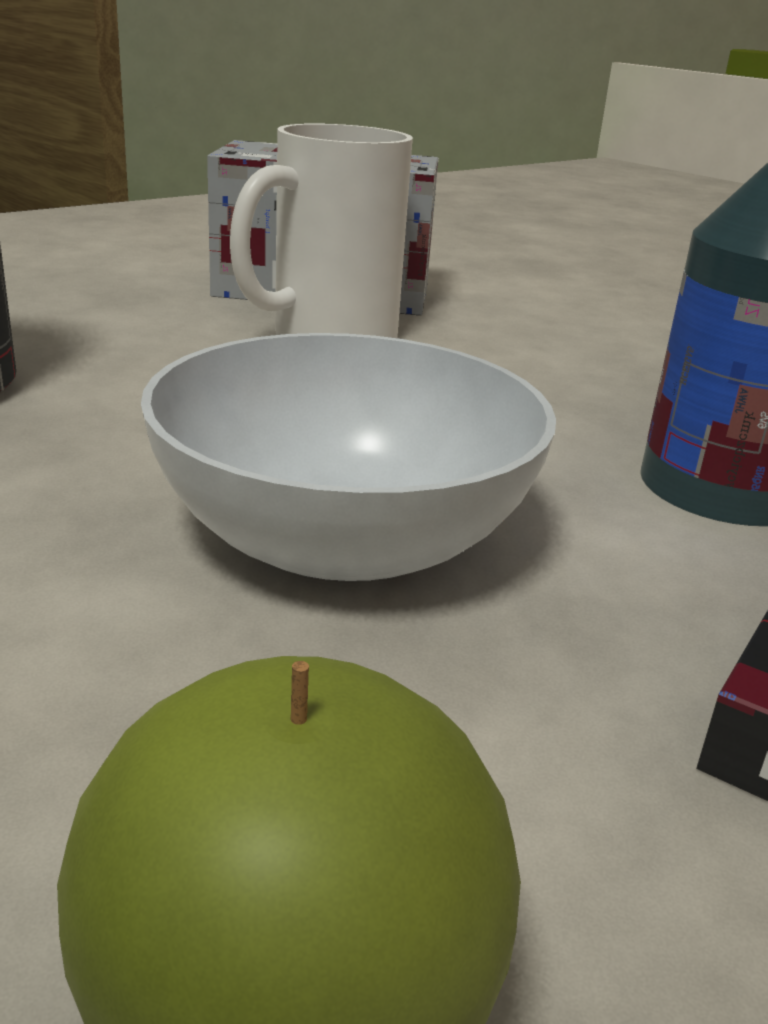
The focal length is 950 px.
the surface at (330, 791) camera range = 135 mm
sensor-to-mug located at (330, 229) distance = 473 mm
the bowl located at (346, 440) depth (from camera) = 371 mm
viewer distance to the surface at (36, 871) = 202 mm
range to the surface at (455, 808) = 142 mm
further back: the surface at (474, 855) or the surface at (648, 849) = The surface at (648, 849)
